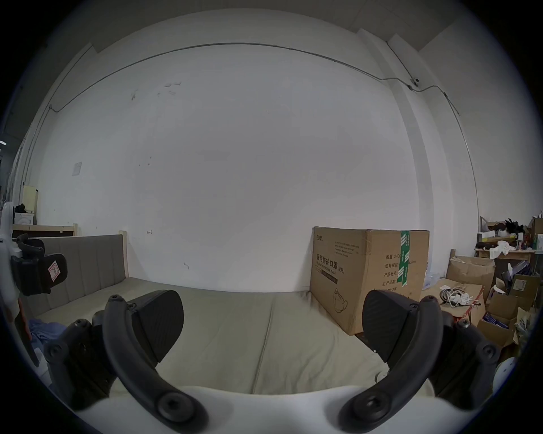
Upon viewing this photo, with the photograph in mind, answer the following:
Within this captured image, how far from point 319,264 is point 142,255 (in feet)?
4.484

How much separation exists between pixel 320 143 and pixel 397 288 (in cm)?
118.2

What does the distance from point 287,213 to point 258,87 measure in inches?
47.55

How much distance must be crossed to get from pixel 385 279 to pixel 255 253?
0.837m

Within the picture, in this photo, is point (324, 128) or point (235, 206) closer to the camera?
point (235, 206)

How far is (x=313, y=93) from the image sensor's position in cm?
123.3

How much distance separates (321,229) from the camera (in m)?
1.052

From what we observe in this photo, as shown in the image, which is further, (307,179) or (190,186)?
(307,179)

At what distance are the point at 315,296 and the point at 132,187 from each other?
1693mm

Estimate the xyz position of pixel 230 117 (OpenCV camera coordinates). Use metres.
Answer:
(-0.342, -0.825, 1.138)

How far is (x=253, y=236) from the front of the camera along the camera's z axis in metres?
1.127

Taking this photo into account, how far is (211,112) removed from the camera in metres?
1.119

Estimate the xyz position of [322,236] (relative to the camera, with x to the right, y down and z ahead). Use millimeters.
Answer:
(339, 129, 1033)

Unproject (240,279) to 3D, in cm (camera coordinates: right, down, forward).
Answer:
(-22.6, 44.7, 109.7)

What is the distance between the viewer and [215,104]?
3.689ft

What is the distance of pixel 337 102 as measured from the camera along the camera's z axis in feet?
4.122

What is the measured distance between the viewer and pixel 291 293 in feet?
3.644

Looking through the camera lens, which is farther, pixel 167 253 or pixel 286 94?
pixel 286 94

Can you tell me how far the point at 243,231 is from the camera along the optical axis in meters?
1.120

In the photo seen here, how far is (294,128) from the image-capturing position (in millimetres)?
1199

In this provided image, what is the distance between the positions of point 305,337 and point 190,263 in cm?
90.8
